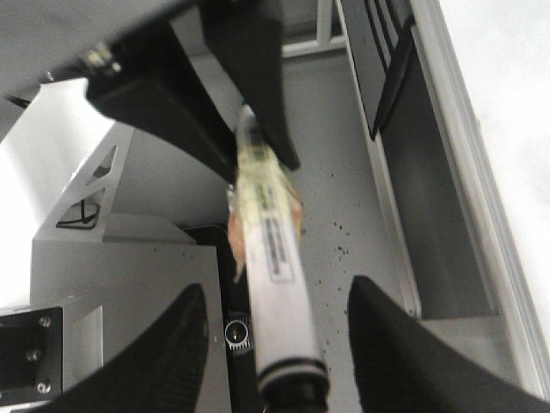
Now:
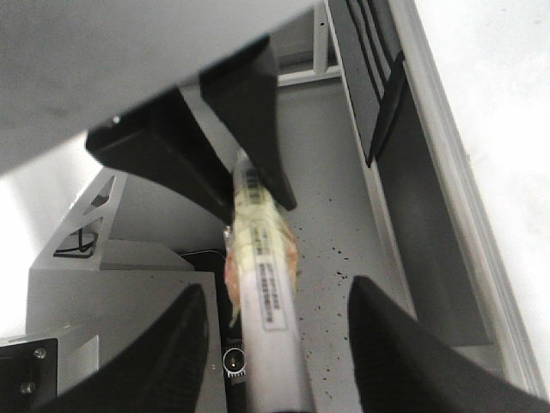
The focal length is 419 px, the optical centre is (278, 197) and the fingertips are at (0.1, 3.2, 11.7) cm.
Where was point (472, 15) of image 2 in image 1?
out of view
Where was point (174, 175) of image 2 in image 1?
[178, 130]
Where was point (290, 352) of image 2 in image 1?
[298, 304]
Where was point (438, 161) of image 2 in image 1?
[447, 127]
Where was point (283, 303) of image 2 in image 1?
[290, 257]
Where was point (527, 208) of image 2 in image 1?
[538, 176]
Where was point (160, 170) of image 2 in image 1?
[164, 124]
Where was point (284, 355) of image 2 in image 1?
[291, 306]
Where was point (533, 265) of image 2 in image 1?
[542, 235]
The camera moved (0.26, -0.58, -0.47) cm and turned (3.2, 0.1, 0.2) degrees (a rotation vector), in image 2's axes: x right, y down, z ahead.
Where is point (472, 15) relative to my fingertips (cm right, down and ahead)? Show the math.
In image 1: out of view, so can't triangulate
Estimated depth ≈ 28.4 cm
Right of the camera ≈ 13.0 cm
Down from the camera ≈ -12.2 cm
Offset = (right, down, depth) − fingertips = (13.0, -12.2, 28.4) − (0.1, 3.2, 11.7) = (12.9, -15.4, 16.7) cm
Between the fingers? no
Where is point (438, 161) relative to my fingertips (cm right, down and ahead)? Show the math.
In image 1: (447, 127)
Lens distortion: small, but the point shifts too little to triangulate reliably
Estimated depth ≈ 29.4 cm
Right of the camera = (x − centre x) × depth / focal length = (438 − 278) × 29.4 / 419 = 11.2 cm
Down from the camera = (y − centre y) × depth / focal length = (161 − 197) × 29.4 / 419 = -2.5 cm
Offset = (right, down, depth) − fingertips = (11.2, -2.5, 29.4) − (0.1, 3.2, 11.7) = (11.1, -5.7, 17.7) cm
Between the fingers? no
